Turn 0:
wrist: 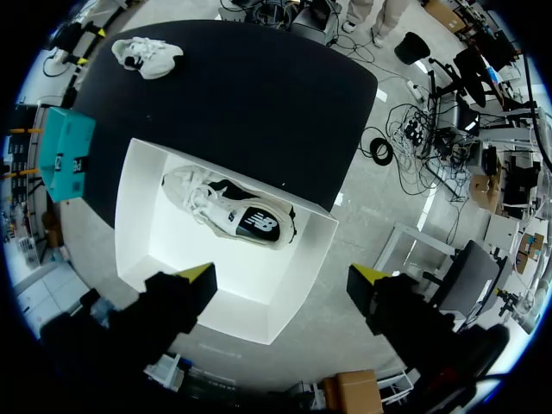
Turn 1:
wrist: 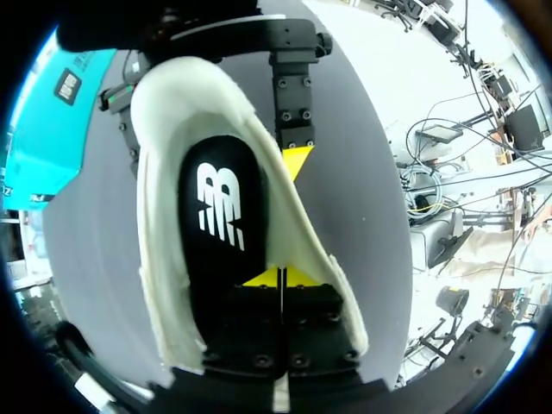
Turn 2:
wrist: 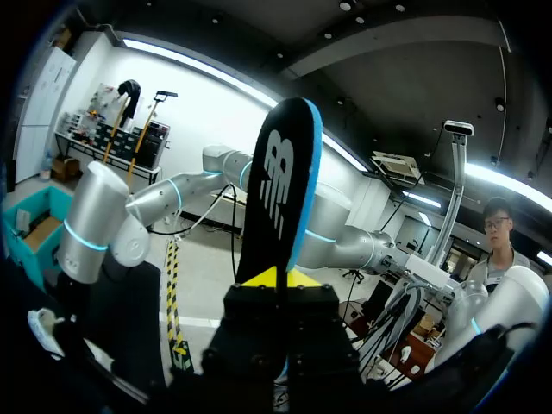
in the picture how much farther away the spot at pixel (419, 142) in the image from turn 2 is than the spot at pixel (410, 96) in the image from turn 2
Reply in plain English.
The spot at pixel (419, 142) in the image from turn 2 is more remote from the camera than the spot at pixel (410, 96) in the image from turn 2 by 1.042 metres.
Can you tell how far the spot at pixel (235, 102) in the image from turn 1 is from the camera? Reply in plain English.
Along the camera's viewing axis, the spot at pixel (235, 102) in the image from turn 1 is 0.066 metres out.
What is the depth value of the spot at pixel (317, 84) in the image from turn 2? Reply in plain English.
Along the camera's viewing axis, the spot at pixel (317, 84) in the image from turn 2 is 2.997 metres out.
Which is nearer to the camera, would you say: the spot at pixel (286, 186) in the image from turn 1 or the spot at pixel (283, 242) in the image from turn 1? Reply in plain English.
Of the spot at pixel (283, 242) in the image from turn 1 and the spot at pixel (286, 186) in the image from turn 1, the one nearer the lens is the spot at pixel (286, 186) in the image from turn 1.
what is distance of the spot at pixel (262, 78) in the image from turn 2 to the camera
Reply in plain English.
Seen from the camera, the spot at pixel (262, 78) in the image from turn 2 lies at a depth of 2.557 metres.
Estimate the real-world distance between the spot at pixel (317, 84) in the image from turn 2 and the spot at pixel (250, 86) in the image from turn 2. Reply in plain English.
The real-world distance between the spot at pixel (317, 84) in the image from turn 2 and the spot at pixel (250, 86) in the image from turn 2 is approximately 1.438 metres.
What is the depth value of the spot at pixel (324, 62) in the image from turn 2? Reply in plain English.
The distance from the camera to the spot at pixel (324, 62) in the image from turn 2 is 1.863 metres.
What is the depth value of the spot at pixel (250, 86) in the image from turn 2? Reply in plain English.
The spot at pixel (250, 86) in the image from turn 2 lies at roughly 2.412 metres from the camera.
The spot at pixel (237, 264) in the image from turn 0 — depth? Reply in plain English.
The scene depth at the spot at pixel (237, 264) in the image from turn 0 is 0.407 metres.
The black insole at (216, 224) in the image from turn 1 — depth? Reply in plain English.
The estimated depth of the black insole at (216, 224) in the image from turn 1 from the camera is 0.118 metres.
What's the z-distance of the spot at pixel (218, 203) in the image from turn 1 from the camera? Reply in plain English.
The spot at pixel (218, 203) in the image from turn 1 is at a depth of 0.116 metres.
